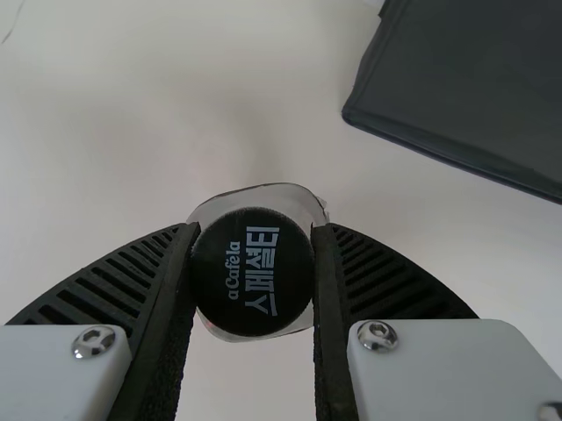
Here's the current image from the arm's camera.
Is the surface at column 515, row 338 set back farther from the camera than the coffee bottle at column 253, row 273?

no

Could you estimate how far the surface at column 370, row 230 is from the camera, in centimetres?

~32.9 centimetres

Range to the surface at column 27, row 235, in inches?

~12.7 inches

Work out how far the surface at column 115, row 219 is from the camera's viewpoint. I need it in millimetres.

~327 millimetres

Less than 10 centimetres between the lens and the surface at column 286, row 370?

no

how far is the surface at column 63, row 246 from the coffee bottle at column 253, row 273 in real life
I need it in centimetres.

~29.8 centimetres

